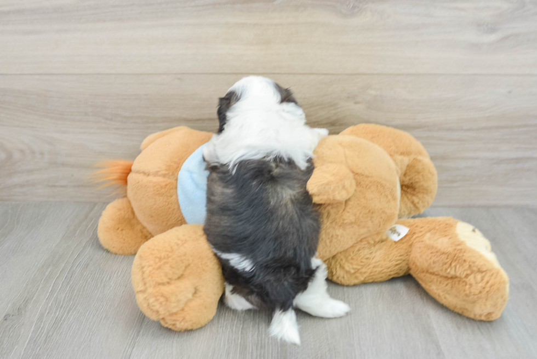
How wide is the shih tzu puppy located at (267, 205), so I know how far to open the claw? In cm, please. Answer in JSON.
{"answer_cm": 11.1}
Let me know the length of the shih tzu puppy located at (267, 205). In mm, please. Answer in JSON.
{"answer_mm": 282}
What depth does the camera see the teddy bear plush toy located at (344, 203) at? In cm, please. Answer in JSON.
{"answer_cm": 53.4}
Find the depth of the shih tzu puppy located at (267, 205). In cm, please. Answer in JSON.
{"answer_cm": 49.2}
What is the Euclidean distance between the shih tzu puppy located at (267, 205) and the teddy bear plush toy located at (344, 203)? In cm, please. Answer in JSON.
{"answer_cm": 9.7}
